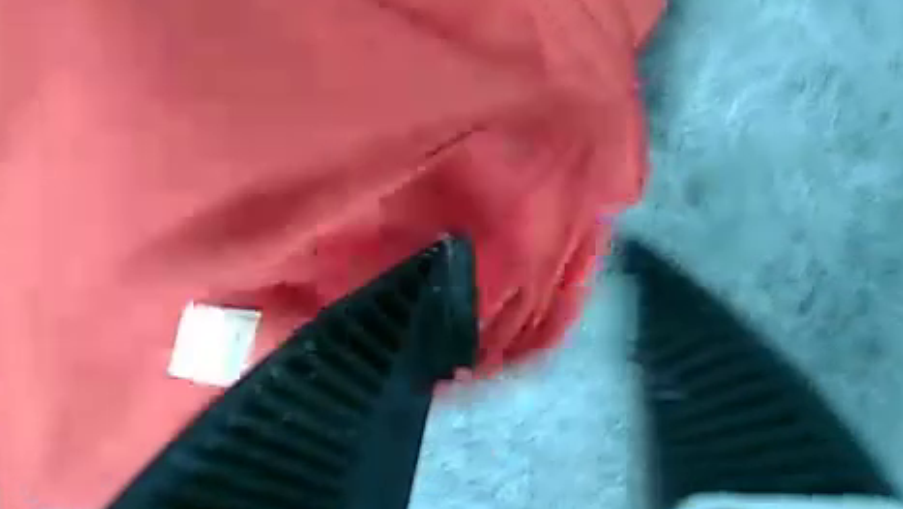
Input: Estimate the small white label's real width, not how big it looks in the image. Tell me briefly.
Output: roughly 0.6 in
